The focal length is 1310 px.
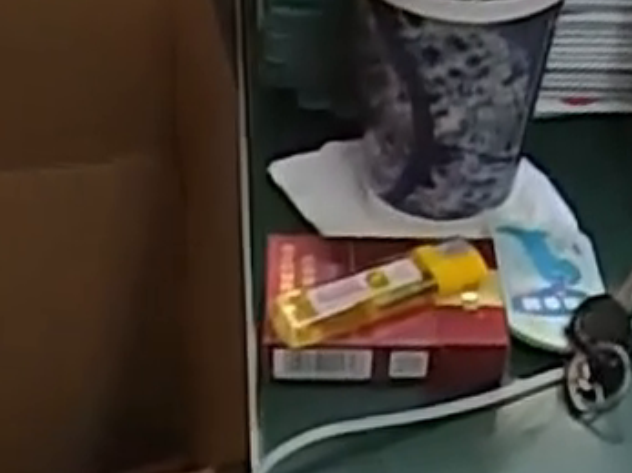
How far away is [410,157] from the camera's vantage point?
1.618 feet

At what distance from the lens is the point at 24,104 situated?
874mm

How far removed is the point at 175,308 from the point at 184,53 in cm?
27.0

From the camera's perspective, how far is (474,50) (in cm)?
44.9

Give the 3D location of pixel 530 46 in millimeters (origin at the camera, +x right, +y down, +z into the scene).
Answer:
(76, -67, 456)

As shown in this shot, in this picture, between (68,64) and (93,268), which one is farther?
(93,268)

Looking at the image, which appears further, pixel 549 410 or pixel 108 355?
pixel 108 355

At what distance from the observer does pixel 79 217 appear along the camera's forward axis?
956mm

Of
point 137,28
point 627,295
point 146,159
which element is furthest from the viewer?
point 146,159

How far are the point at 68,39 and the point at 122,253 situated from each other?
0.210 meters

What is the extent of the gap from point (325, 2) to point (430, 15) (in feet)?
0.341

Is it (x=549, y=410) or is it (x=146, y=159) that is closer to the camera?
(x=549, y=410)

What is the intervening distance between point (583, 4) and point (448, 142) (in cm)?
9.9

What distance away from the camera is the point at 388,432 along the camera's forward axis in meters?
0.463

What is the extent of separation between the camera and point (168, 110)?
0.865 m

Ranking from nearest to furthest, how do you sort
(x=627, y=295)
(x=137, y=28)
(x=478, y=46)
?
1. (x=478, y=46)
2. (x=627, y=295)
3. (x=137, y=28)

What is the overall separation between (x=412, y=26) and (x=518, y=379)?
134 mm

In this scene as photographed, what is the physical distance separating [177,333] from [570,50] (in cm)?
56.9

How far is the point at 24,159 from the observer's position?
0.905 metres

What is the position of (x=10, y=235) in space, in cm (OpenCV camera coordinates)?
(-21.9, -0.1, 96.9)

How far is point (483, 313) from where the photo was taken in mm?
474

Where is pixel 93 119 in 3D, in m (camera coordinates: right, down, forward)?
(-0.145, -0.077, 0.876)

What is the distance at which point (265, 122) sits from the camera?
0.601 meters
